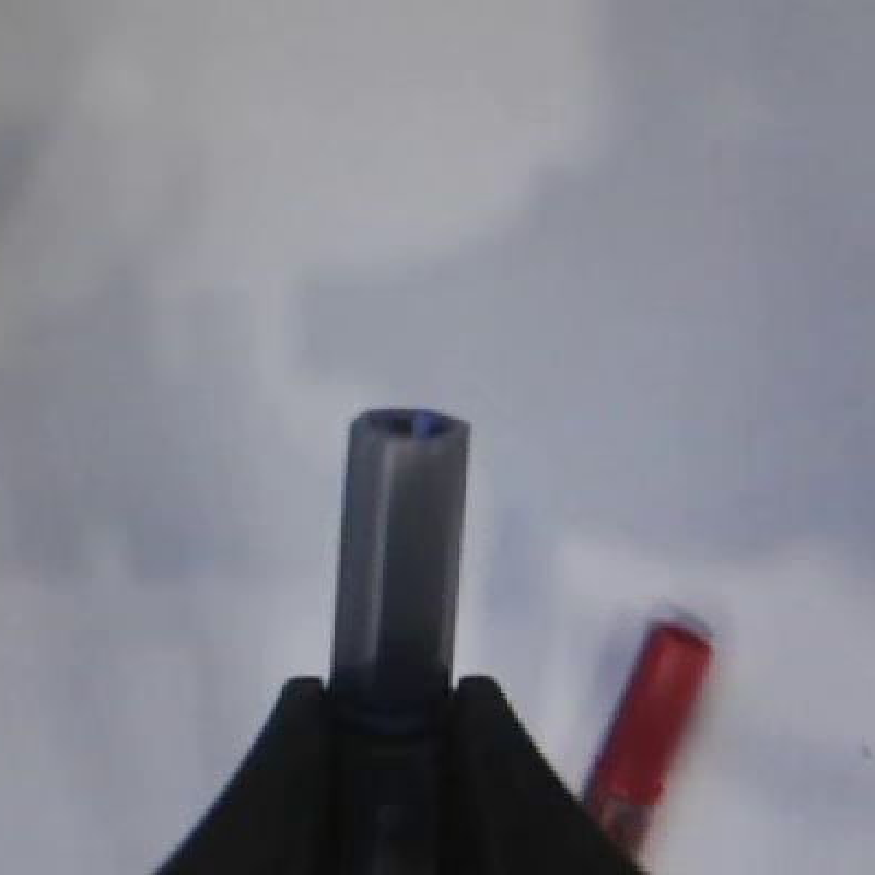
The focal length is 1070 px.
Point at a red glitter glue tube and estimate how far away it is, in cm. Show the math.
Position in the image: (674, 661)
Edge pixels: (612, 720), (677, 746)
Apparent size = sqrt((677 - 612)^2 + (746 - 720)^2) = 70 px
Real size: about 1.3 cm
Depth = focal length * real size / apparent size = 1070 * 1.3 / 70 = 19.9 cm
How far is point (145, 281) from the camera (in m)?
0.265
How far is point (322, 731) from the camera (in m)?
0.103
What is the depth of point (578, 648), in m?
0.223
